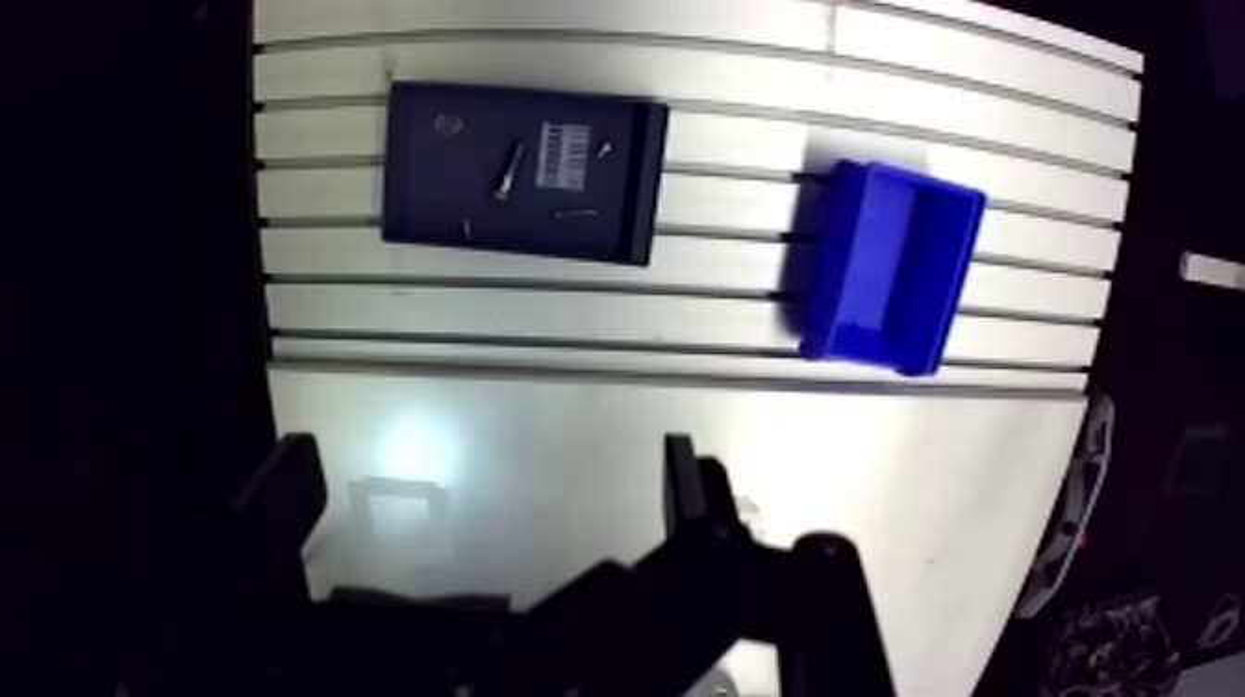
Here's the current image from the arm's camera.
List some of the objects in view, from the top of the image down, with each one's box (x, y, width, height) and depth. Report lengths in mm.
black tray: [384, 83, 283, 182]; 533 mm
metal screw: [434, 113, 31, 24]; 516 mm
blue plastic bin: [800, 161, 186, 215]; 564 mm

